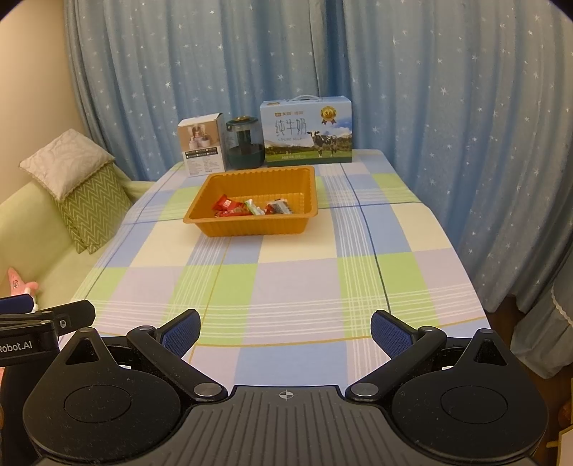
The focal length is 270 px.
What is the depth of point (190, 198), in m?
0.738
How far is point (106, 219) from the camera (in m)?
1.201
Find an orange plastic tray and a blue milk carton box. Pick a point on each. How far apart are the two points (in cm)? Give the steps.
Orange plastic tray: pixel (291, 183), depth ≈ 66.9 cm
Blue milk carton box: pixel (305, 131), depth ≈ 77.3 cm
Offset across the image ≈ 20.1 cm
Depth offset = 77.3 - 66.9 = 10.4 cm
Straight-line distance = sqrt(offset across the image^2 + depth offset^2) = sqrt(20.1^2 + 10.4^2) = 22.6 cm
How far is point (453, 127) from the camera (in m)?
0.778
